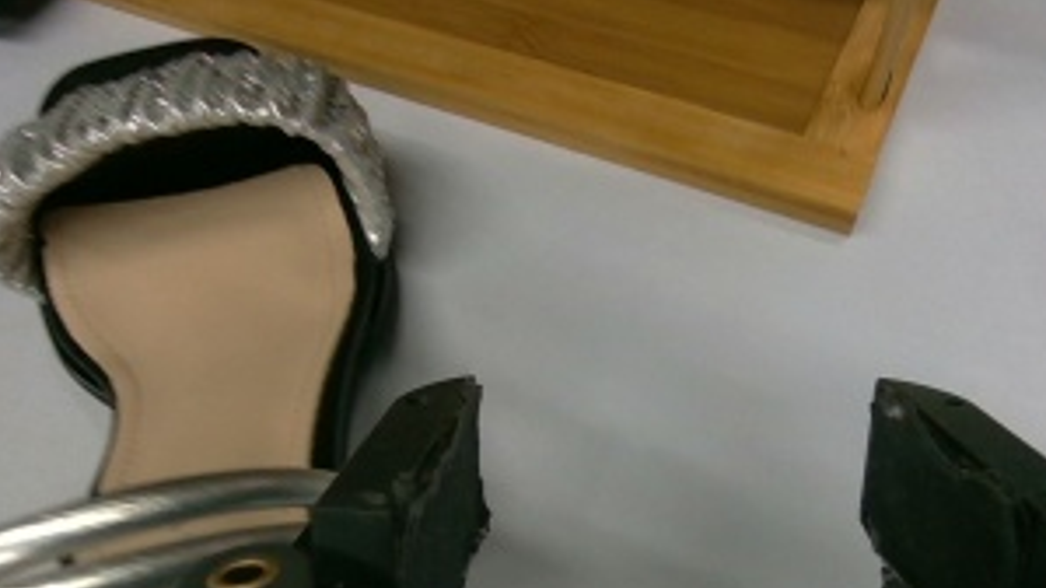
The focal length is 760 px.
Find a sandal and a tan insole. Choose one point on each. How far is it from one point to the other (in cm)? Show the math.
Sandal: pixel (183, 208), depth ≈ 20.0 cm
Tan insole: pixel (197, 278), depth ≈ 18.6 cm
Difference across the image ≈ 2.3 cm
Depth difference = 20.0 − 18.6 = 1.4 cm
Total distance = √(difference across the image² + depth difference²) = √(2.3² + 1.4²) = 2.7 cm
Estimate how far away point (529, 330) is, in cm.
19.2
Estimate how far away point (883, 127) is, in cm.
20.3
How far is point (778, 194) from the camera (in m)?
0.198
